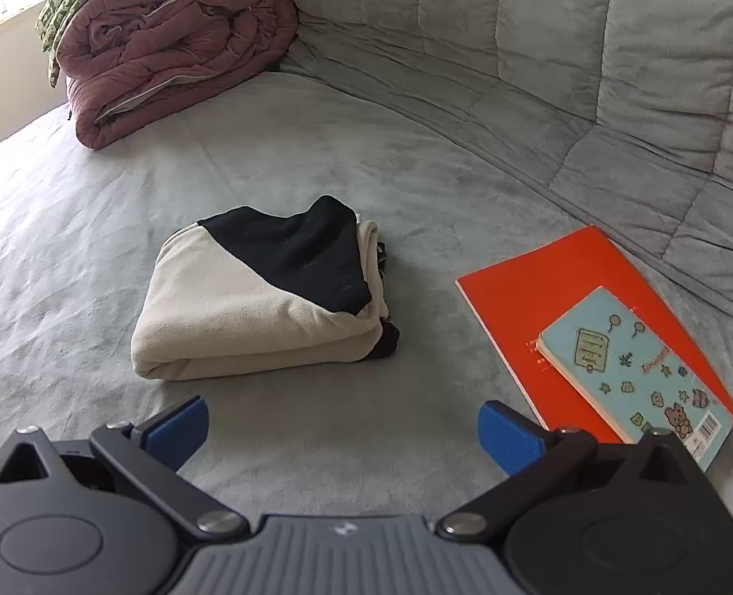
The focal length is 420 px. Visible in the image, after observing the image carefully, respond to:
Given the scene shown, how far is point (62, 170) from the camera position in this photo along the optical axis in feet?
2.014

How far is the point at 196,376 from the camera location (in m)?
0.295

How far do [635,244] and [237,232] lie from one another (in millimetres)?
367

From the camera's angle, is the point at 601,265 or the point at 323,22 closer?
the point at 601,265

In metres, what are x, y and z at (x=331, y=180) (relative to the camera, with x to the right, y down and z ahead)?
(-0.038, -0.131, 0.455)

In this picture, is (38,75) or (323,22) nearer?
(323,22)

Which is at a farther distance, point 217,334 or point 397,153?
point 397,153

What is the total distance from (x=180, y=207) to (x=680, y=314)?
1.762ft

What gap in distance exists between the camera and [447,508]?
0.731 ft

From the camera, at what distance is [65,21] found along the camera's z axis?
0.520 m

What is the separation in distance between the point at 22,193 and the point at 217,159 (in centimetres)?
46.1

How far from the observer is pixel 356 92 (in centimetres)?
60.2

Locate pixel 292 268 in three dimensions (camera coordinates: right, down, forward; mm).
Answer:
(-55, -22, 308)

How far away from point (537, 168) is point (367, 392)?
0.968 ft

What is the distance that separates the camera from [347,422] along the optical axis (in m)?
0.269

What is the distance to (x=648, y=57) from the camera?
274 millimetres

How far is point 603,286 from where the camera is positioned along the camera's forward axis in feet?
1.026
